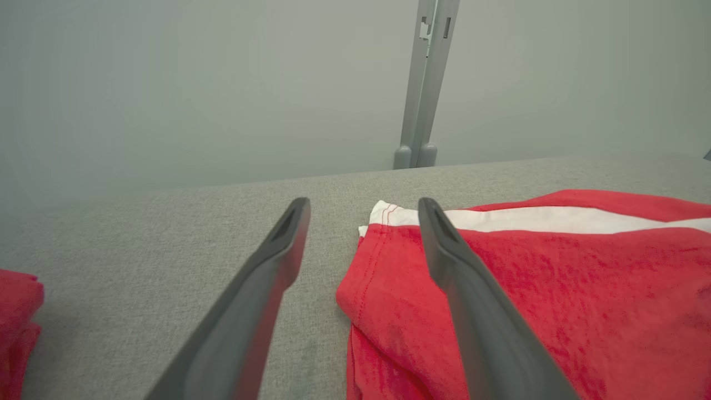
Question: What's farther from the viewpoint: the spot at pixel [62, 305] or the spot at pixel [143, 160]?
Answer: spot at pixel [143, 160]

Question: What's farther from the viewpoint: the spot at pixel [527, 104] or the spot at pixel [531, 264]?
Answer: spot at pixel [527, 104]

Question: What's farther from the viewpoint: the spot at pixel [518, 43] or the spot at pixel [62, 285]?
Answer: spot at pixel [518, 43]

